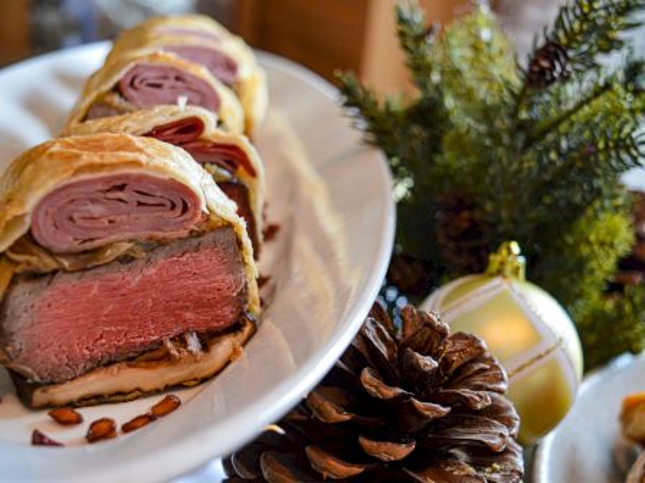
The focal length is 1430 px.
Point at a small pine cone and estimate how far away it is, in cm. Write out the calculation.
Position in the image: (461, 235)
Edges: (449, 193), (471, 272)
Size in the image = sqrt((471 - 449)^2 + (272 - 193)^2) = 82 px
Real size ≈ 3.6 cm
Distance = focal length * real size / size in the image = 1430 * 3.6 / 82 = 62.8 cm
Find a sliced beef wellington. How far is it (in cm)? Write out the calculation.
Position in the image: (203, 150)
Edges: (87, 121), (262, 190)
Size in the image = sqrt((262 - 87)^2 + (190 - 121)^2) = 188 px
Real size ≈ 7.8 cm
Distance = focal length * real size / size in the image = 1430 * 7.8 / 188 = 59.3 cm
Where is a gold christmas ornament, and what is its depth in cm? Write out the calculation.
Position in the image: (519, 337)
Edges: (480, 275), (565, 414)
Size in the image = sqrt((565 - 480)^2 + (414 - 275)^2) = 163 px
Real size ≈ 6.2 cm
Distance = focal length * real size / size in the image = 1430 * 6.2 / 163 = 54.4 cm
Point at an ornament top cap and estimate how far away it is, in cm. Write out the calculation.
Position in the image: (507, 262)
Edges: (488, 263), (526, 260)
Size in the image = sqrt((526 - 488)^2 + (263 - 260)^2) = 38 px
Real size ≈ 1.5 cm
Distance = focal length * real size / size in the image = 1430 * 1.5 / 38 = 56.4 cm
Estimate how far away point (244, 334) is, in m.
0.541
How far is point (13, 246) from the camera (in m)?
0.496
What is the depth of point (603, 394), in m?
0.595
